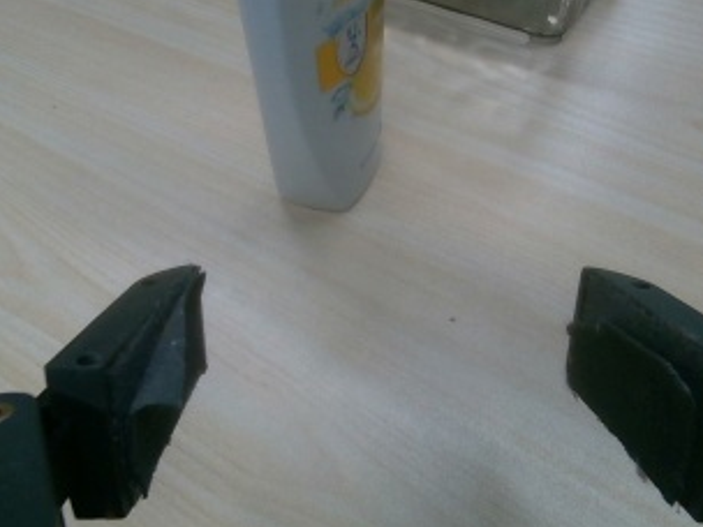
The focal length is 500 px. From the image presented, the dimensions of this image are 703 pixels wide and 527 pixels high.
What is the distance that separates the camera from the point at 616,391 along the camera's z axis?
84 millimetres

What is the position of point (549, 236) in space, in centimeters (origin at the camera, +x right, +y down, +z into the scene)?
(6.8, -0.9, 17.5)

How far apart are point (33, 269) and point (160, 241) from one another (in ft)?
0.146

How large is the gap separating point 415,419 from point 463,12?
7.95 inches

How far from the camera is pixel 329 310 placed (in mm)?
161

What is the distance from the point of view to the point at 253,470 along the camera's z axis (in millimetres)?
134

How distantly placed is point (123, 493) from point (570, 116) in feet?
0.685

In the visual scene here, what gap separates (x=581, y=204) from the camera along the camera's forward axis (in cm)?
18.3

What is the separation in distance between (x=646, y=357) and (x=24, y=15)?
1.088 feet

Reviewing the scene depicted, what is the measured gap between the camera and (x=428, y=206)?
0.603 ft

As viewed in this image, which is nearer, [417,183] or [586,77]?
[417,183]

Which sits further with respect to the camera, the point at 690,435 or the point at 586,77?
the point at 586,77

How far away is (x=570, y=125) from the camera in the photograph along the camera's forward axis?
206 millimetres

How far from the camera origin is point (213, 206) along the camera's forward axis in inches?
7.34

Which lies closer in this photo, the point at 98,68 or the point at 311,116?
the point at 311,116

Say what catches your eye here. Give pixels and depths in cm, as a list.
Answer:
- yellow label [329,61]: 12.9 cm

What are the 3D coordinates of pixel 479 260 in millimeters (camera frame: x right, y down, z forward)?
(43, -1, 170)

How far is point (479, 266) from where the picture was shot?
0.169 m
